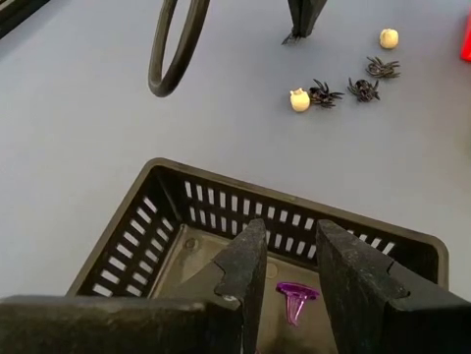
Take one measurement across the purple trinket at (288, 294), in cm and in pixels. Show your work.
True size ~ 1.8 cm
Endpoints: (277, 286), (303, 306)
Size in pixels = sqrt((303 - 277)**2 + (306 - 286)**2) = 33 px
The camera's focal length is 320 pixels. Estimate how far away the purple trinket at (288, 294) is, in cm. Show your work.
Depth = focal length * true size / size in pixels = 320 * 1.8 / 33 = 17.5 cm
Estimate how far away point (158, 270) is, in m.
0.187
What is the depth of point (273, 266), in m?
0.192
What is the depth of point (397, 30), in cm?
31.2
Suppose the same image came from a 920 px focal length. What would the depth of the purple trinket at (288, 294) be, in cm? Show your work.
Depth = focal length * true size / size in pixels = 920 * 1.8 / 33 = 50.2 cm
